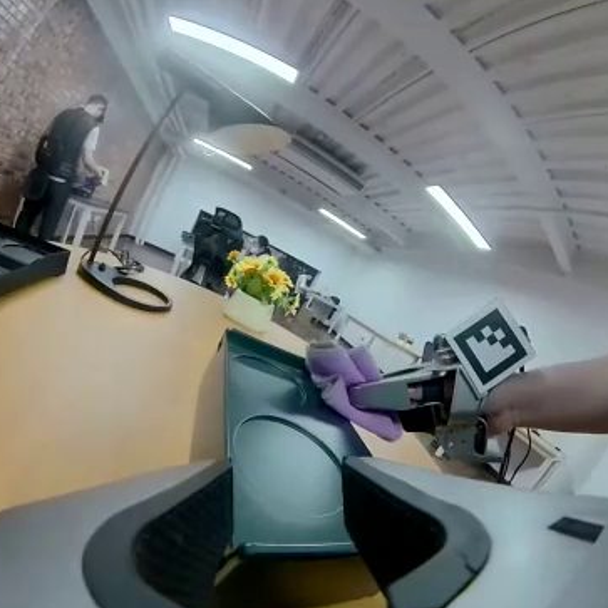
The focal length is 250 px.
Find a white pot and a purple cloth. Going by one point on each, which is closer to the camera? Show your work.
White pot: pixel (242, 309), depth ≈ 63.0 cm
Purple cloth: pixel (335, 369), depth ≈ 27.4 cm
Compare the depths: 27.4 < 63.0
Closer to the camera: purple cloth
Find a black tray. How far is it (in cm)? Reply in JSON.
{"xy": [287, 443], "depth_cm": 17.3}
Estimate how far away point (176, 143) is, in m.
4.181
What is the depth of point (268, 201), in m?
4.767
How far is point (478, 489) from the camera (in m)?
0.066
